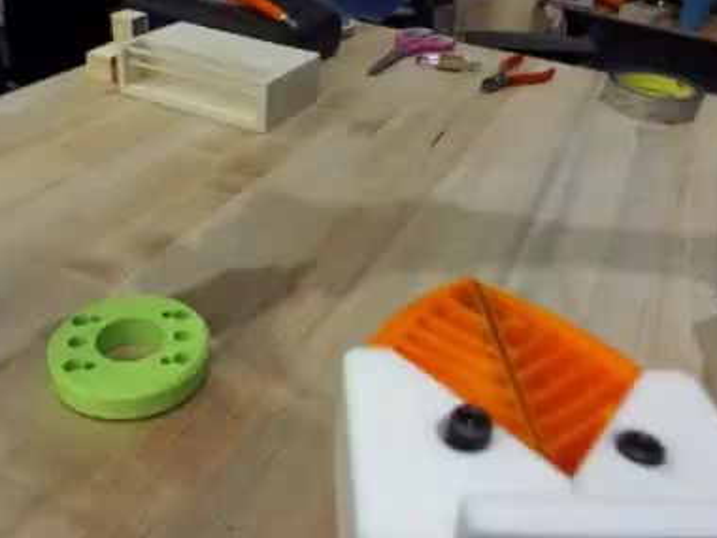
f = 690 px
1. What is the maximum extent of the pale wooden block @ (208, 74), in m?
Best guess, 0.210 m.
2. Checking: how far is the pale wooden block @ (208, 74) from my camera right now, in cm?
The camera is 69.3 cm from the pale wooden block @ (208, 74).
